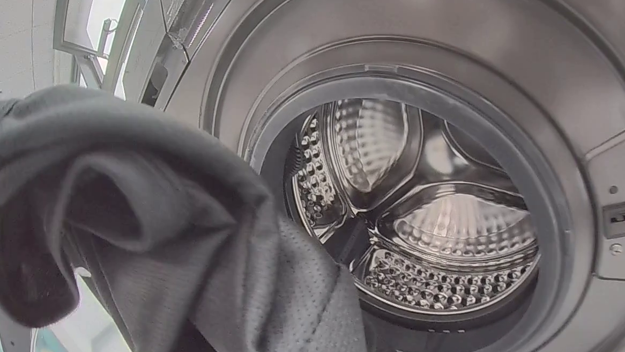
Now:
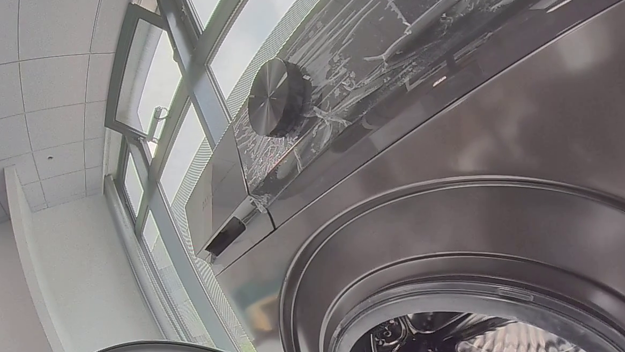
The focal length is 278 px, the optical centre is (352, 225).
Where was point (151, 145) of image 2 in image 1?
[101, 61]
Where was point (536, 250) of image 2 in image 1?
[400, 24]
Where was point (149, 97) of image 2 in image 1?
[98, 11]
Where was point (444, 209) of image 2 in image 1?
[317, 0]
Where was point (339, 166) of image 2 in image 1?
out of view
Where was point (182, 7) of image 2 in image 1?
out of view
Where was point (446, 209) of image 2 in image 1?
out of view
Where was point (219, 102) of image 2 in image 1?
hidden
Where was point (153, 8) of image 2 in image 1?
out of view
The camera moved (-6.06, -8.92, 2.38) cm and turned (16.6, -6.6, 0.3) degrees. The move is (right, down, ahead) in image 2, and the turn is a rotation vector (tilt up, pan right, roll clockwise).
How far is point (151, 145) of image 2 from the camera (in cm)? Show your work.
In image 1: (101, 61)
Lens distortion: too large to triangulate
Estimated depth ≈ 220.9 cm
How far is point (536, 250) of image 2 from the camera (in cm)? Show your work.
In image 1: (400, 24)
Lens distortion: too large to triangulate
Estimated depth ≈ 14.3 cm
